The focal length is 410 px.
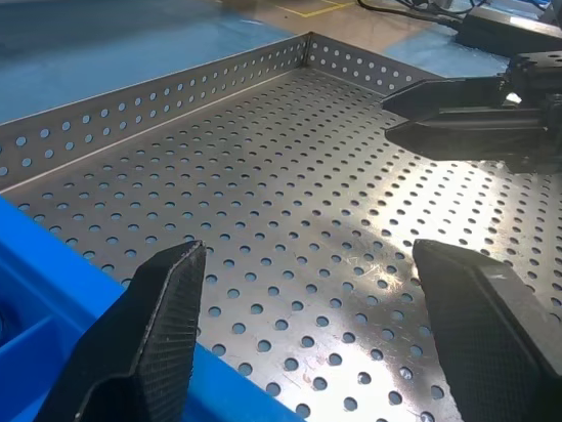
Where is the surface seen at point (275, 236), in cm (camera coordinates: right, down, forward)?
(-0.3, 1.5, 24.7)

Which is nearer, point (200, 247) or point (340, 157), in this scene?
point (200, 247)

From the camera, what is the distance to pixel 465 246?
27.0cm

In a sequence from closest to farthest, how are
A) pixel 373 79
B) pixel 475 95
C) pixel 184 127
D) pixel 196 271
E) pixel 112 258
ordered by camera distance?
pixel 196 271 → pixel 112 258 → pixel 475 95 → pixel 184 127 → pixel 373 79

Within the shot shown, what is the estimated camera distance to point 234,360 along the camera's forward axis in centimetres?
17.9

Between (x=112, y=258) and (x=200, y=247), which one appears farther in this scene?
(x=112, y=258)

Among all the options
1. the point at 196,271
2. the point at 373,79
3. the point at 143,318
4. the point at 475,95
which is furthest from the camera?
the point at 373,79

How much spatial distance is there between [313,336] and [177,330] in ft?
0.415

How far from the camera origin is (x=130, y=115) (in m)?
0.302

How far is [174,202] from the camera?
258mm

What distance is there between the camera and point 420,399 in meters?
0.177

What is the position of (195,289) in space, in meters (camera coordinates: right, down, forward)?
(-0.021, 0.019, 0.096)

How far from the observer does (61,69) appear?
0.377 m

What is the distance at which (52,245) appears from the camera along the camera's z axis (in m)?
0.133

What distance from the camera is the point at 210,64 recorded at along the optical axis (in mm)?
355

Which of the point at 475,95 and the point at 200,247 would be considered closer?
the point at 200,247

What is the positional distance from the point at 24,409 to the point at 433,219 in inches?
10.17

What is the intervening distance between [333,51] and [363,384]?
1.319ft

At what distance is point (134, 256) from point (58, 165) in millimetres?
101

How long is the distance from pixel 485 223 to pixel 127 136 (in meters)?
0.276

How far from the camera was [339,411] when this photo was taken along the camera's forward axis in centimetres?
16.7

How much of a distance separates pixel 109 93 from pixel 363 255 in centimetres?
20.4

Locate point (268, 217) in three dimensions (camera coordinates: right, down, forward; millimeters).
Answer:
(-8, 4, 261)
